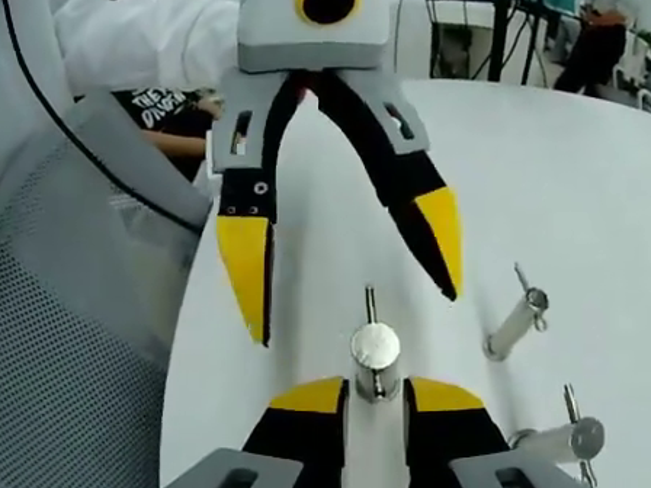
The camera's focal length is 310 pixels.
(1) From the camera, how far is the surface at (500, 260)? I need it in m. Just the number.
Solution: 0.202
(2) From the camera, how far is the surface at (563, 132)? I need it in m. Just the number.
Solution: 0.307
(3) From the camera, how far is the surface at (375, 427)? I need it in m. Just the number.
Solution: 0.146
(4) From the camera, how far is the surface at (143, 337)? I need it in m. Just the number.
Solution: 0.207
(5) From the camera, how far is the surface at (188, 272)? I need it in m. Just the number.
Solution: 0.261
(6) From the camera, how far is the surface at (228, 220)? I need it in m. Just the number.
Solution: 0.113
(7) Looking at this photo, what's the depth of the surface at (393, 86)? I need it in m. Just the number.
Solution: 0.149
